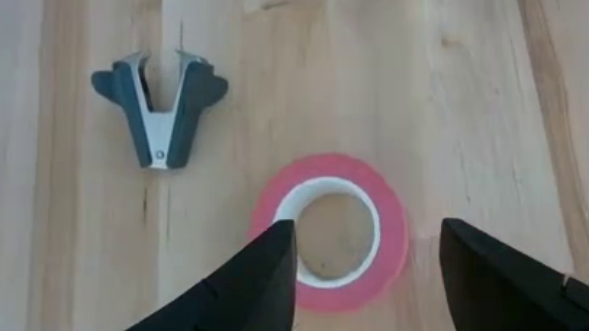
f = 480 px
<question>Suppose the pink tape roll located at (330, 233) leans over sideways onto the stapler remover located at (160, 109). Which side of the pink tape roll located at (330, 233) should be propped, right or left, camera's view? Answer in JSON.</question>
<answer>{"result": "left"}</answer>
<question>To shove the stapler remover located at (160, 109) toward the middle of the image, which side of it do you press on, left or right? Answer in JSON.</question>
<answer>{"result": "left"}</answer>
